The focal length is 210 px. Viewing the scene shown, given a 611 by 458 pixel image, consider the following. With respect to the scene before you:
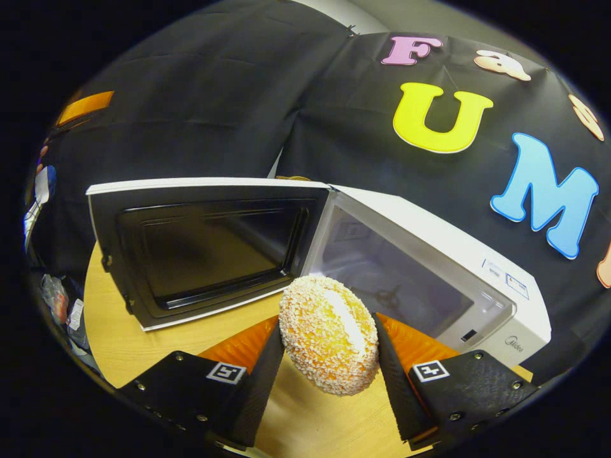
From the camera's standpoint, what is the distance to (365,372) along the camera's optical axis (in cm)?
8.3

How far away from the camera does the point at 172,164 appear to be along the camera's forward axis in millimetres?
825

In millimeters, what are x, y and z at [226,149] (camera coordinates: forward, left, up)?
(939, 422, 469)

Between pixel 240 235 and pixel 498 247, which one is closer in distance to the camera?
pixel 240 235

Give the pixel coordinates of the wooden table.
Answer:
[110,318]

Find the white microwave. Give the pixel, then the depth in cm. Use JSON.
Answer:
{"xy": [447, 249], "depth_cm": 20.3}

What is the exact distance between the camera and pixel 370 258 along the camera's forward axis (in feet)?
1.393

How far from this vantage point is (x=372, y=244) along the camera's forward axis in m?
0.430

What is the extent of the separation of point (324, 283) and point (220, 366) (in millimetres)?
88

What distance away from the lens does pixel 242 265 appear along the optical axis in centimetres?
30.3

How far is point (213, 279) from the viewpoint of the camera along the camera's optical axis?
26.8 cm

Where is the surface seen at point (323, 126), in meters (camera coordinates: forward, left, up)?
(0.797, -0.069, 0.520)

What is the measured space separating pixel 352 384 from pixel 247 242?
0.798 feet

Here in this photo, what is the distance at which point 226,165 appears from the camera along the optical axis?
0.981 metres

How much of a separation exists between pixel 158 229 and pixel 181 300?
13.5cm

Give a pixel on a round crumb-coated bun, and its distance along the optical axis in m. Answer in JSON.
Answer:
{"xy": [329, 334], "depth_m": 0.099}

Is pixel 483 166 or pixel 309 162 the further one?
pixel 309 162

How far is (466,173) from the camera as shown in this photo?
1.419 ft

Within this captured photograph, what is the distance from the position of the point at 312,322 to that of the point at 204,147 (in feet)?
3.520

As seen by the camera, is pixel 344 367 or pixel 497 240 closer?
pixel 344 367
